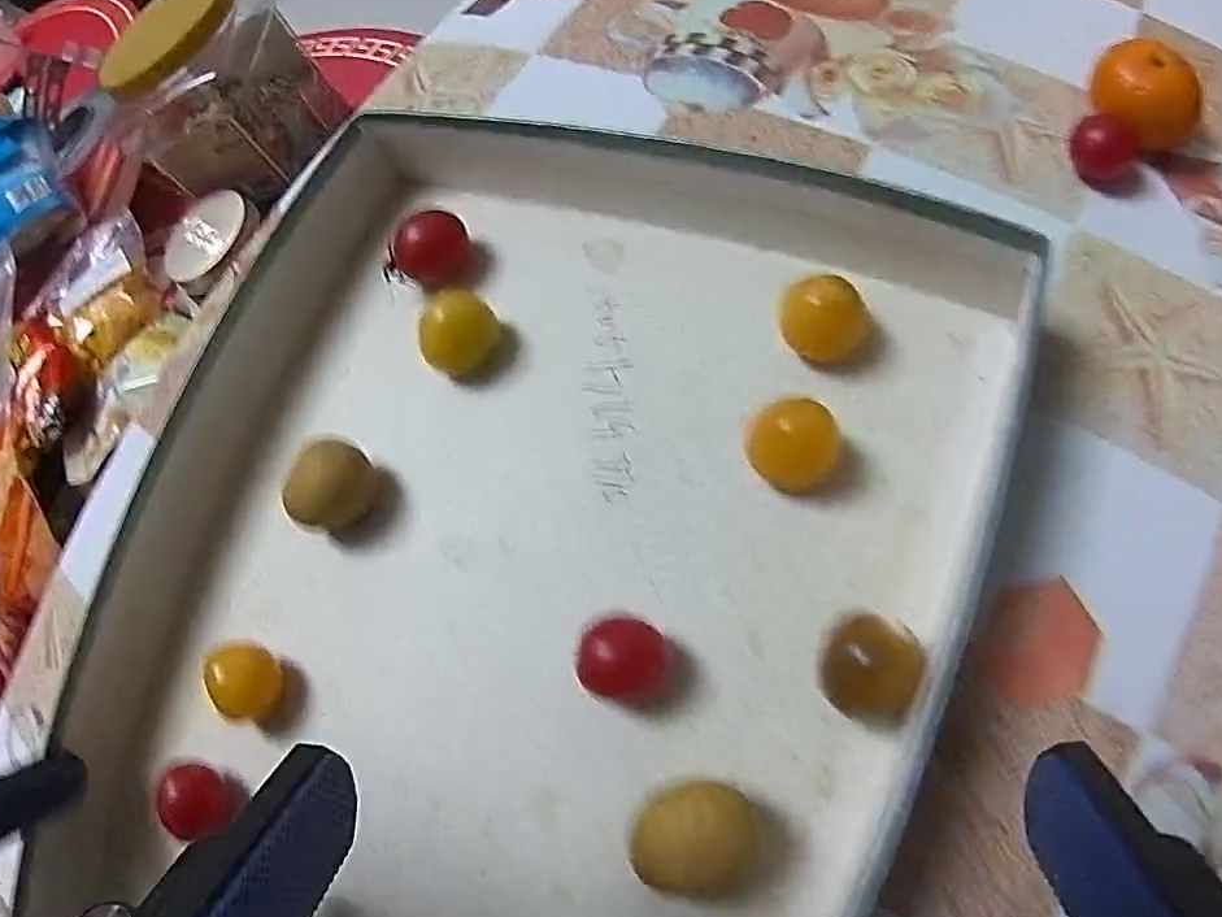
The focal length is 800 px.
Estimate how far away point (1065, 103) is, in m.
0.218
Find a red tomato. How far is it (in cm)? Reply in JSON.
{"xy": [623, 655], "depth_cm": 16.9}
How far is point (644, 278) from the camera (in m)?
0.215
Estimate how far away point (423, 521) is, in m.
0.203
